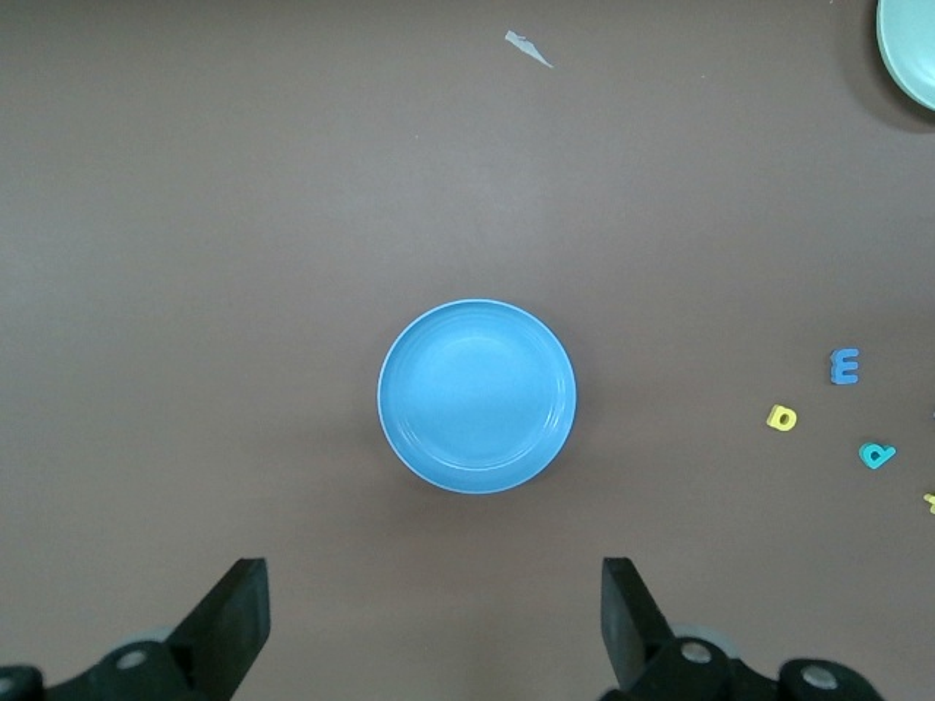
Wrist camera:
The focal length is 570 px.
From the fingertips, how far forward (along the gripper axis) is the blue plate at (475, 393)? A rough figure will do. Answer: The blue plate at (475, 393): 0.42 meters.
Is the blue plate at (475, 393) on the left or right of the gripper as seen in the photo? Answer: Should be right.
